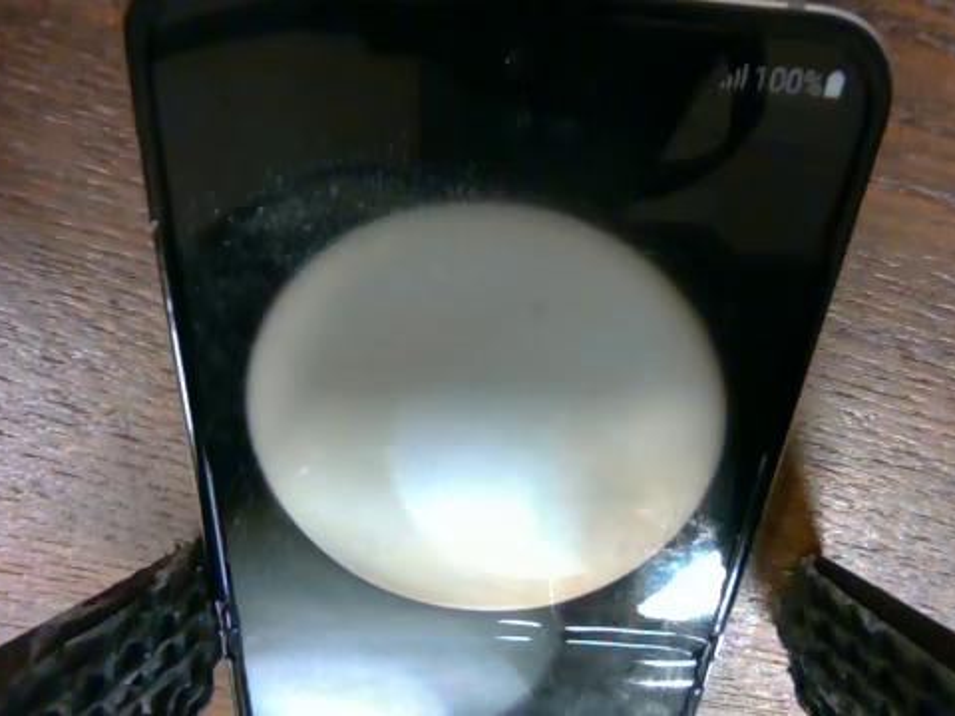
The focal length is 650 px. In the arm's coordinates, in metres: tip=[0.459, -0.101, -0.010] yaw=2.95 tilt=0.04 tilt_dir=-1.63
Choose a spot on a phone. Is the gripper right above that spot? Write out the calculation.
Phone: pixel (629, 138)
Going straight down, the gripper lands at: (511, 586)
Error right in the image: about 0.011 m
Error up in the image: about 0.063 m
Image right, in the arm's axes = (cos(yaw), sin(yaw)) = (cos(2.95), sin(2.95)) = (-0.982, 0.190)
Image up, in the arm's axes = (-sin(yaw), cos(yaw)) = (-0.190, -0.982)
Move = error right * image right + error up * image up = 0.011 * (-0.982, 0.190) + 0.063 * (-0.190, -0.982) = (-0.023, -0.060) m
New position = tip + move = (0.459, -0.101) + (-0.023, -0.060) = (0.436, -0.161) m
Distance to move = sqrt((-0.023)^2 + (-0.060)^2) = 0.064 m
Lined up (within 0.02 m)? 0.064 >= 0.02, so no
